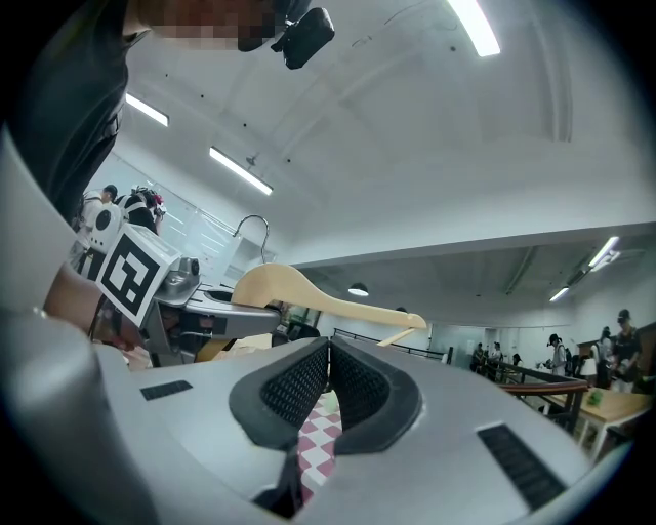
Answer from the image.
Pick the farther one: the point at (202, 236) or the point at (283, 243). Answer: point at (283, 243)
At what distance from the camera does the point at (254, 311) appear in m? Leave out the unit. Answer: 0.16
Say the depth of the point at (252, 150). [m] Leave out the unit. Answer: 2.47
